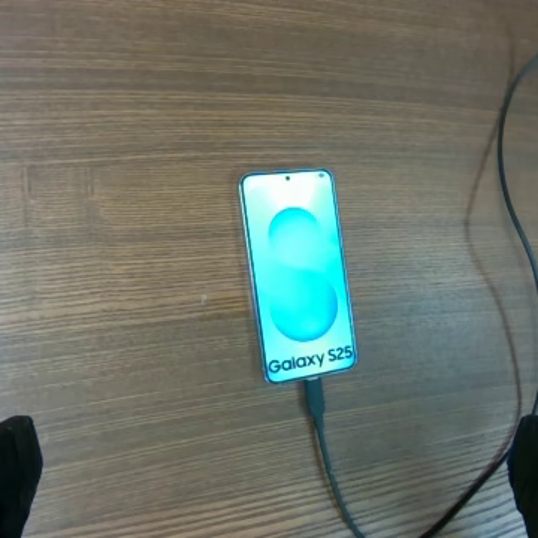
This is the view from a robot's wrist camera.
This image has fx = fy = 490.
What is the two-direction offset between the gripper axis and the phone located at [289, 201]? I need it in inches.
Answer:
right: 0.3 in; down: 1.3 in
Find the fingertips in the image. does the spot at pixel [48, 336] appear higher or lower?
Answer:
higher
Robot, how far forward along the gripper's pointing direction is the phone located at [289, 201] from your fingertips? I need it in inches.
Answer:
10.1 in
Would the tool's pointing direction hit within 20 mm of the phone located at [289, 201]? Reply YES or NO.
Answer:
NO
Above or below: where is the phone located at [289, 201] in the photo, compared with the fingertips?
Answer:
above
